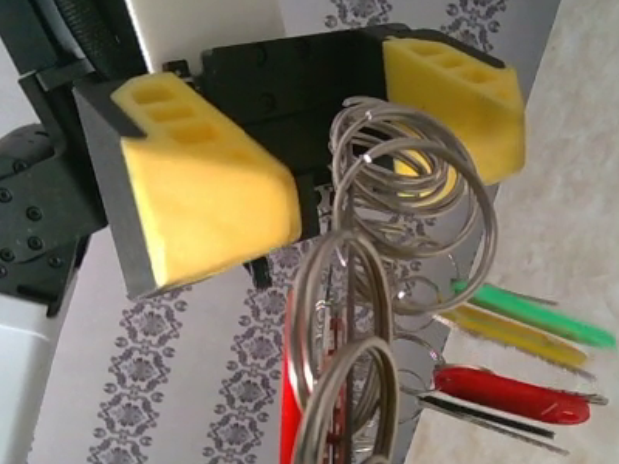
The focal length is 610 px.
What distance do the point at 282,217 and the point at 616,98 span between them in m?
0.51

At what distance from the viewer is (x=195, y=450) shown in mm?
742

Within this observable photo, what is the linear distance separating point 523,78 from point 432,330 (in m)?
0.33

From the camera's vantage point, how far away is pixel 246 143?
13.6 centimetres

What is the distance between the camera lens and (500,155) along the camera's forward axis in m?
0.17

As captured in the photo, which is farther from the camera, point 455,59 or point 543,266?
point 543,266

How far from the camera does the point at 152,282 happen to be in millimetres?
146

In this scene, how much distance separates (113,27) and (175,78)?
91mm

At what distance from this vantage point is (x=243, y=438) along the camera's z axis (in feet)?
2.47

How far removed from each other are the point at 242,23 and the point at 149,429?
2.065ft

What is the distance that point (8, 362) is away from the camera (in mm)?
292

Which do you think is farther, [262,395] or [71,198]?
[262,395]

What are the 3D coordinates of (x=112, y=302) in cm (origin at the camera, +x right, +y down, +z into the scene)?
(-22.6, 8.1, 69.5)

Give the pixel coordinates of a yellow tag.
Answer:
[520, 339]

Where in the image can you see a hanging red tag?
(512, 392)

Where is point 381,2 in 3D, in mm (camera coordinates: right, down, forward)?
(82, -259, 716)

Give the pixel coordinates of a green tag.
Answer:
(543, 319)

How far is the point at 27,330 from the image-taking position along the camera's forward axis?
0.29 meters

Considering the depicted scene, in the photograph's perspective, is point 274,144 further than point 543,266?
No

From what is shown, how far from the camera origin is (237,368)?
2.425 ft
